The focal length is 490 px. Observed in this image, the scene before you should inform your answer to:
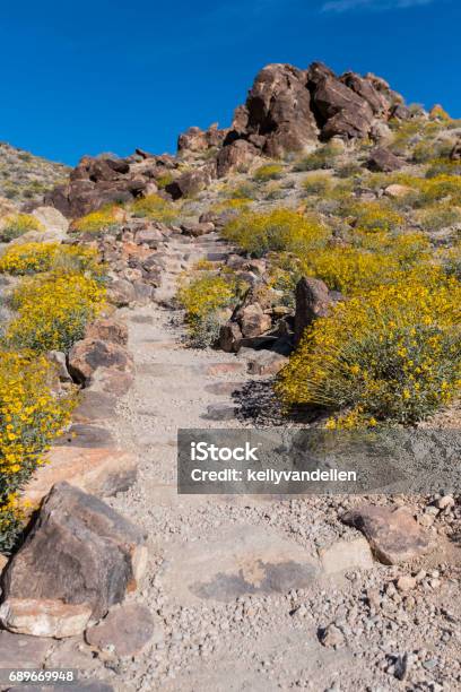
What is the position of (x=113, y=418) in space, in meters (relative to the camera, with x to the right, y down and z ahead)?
(-1.47, 0.91, 6.16)

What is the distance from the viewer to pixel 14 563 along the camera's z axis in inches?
132

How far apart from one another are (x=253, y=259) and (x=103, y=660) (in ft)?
41.3

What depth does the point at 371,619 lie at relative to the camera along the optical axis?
3248 mm

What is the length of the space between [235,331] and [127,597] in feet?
19.9

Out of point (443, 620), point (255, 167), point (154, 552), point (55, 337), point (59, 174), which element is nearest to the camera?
point (443, 620)

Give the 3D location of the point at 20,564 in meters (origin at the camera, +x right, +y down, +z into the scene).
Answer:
(-1.42, 1.48, 3.33)

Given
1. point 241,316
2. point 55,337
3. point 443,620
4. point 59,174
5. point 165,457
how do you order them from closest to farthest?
1. point 443,620
2. point 165,457
3. point 55,337
4. point 241,316
5. point 59,174

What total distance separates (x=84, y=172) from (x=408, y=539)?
108 ft

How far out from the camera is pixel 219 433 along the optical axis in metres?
5.93

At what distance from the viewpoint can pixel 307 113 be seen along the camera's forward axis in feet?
109

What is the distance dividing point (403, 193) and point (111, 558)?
20.3m

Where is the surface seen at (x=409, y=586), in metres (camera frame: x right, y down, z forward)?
(1.26, 1.69, 3.46)

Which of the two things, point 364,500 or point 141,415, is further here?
point 141,415

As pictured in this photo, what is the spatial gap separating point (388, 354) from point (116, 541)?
319 cm

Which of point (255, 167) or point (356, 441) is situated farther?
point (255, 167)

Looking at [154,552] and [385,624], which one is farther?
[154,552]

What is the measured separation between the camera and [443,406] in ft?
15.9

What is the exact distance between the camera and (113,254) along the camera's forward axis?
1493 cm

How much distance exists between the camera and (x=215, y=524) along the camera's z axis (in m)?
4.39

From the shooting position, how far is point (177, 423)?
635cm

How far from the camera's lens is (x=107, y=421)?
608 cm

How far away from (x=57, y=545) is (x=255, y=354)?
17.5 ft
